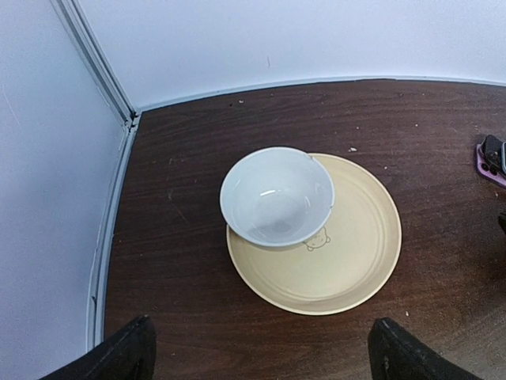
Q1. How far does the cream plate seen at column 330, row 273 sit to either side of the jaws, in cm? Use signs: + is left.
A1. -7.6

Q2. i need the depth for the cream plate seen at column 330, row 273
Measure in cm.
A2. 27.9

